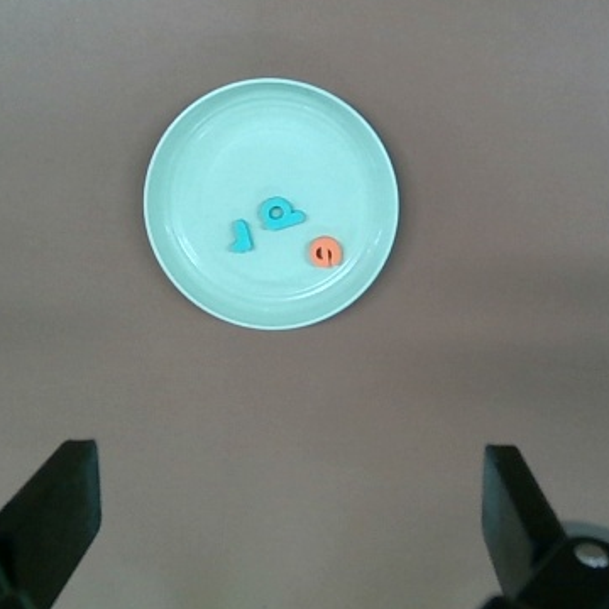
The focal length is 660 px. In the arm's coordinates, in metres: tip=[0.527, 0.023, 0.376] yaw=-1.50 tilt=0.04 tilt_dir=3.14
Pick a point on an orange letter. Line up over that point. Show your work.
Orange letter: pixel (325, 252)
Going straight down, the gripper lands at: (324, 221)
Offset right in the picture ≈ 0.001 m
Offset up in the picture ≈ -0.025 m
Picture right, in the arm's axes = (cos(yaw), sin(yaw)) = (cos(-1.50), sin(-1.50)) = (0.071, -0.997)
Picture up, in the arm's axes = (-sin(yaw), cos(yaw)) = (0.997, 0.071)
Move = offset right * picture right + offset up * picture up = 0.001 * (0.071, -0.997) + (-0.025) * (0.997, 0.071) = (-0.025, -0.003) m
Goal = tip + move = (0.527, 0.023) + (-0.025, -0.003) = (0.502, 0.020) m
Length of the move = sqrt((-0.025)^2 + (-0.003)^2) = 0.025 m
Lined up to begin with (within 0.02 m)? 0.025 >= 0.02, so no
